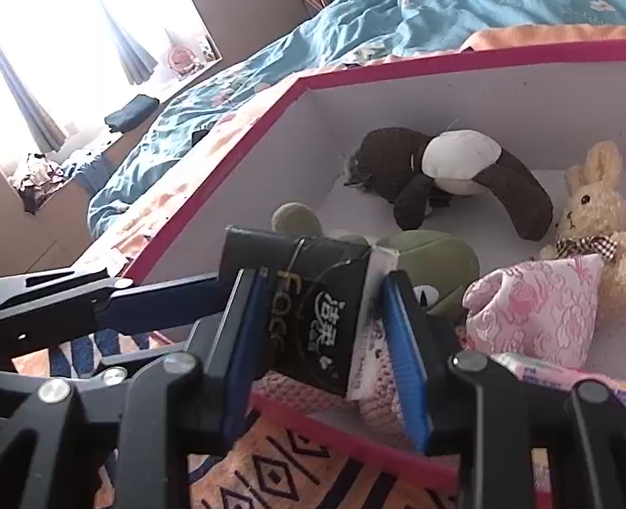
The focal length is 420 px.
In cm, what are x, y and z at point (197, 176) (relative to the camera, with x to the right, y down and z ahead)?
(-15.8, -10.2, 55.1)

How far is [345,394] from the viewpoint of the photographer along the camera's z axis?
0.121 meters

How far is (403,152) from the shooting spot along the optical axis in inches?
10.83

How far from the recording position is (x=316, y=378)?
12.4 centimetres

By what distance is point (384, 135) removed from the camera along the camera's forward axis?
28.6 centimetres

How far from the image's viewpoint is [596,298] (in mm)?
164

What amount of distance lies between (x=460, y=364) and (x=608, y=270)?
0.140 meters

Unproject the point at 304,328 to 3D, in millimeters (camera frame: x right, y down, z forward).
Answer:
(-2, 22, 126)

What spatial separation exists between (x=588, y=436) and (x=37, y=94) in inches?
100.94

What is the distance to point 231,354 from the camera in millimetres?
87

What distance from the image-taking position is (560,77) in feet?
0.695

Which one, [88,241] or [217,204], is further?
[88,241]

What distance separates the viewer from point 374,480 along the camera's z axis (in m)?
0.204

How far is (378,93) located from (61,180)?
6.855 ft

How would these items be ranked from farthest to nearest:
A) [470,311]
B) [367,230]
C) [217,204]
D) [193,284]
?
[367,230] > [217,204] > [470,311] > [193,284]

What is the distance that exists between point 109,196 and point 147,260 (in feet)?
2.942

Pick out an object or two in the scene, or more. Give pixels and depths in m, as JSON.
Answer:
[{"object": "pink pouch", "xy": [535, 309], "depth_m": 0.162}, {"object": "box", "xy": [473, 57], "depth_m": 0.238}, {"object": "green plush", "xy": [426, 255], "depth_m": 0.217}, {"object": "brown plush", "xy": [446, 173], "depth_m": 0.249}, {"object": "cream bunny", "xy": [596, 215], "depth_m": 0.186}]

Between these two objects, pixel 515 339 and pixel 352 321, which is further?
pixel 515 339
